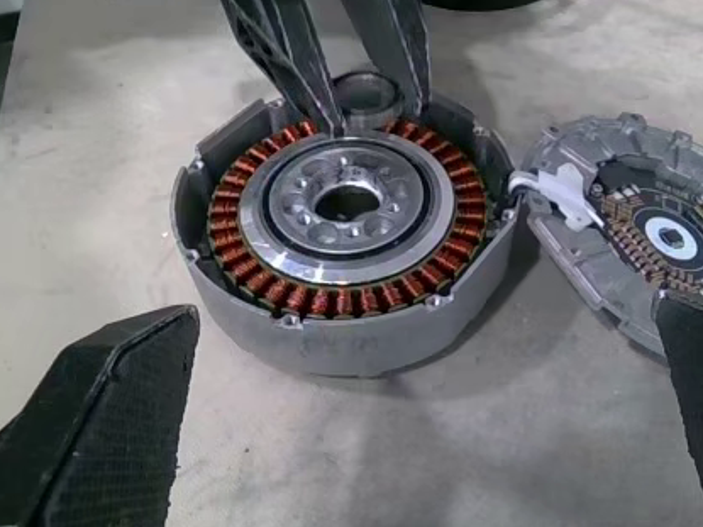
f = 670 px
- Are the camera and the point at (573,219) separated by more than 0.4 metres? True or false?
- False
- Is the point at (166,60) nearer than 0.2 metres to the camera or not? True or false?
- False
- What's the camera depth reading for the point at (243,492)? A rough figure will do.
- 0.16 metres
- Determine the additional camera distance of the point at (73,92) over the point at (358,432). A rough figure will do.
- 0.10 metres
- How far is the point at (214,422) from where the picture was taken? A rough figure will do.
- 0.17 metres
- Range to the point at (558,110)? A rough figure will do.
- 0.24 metres
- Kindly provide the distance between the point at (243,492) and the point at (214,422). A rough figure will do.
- 0.02 metres
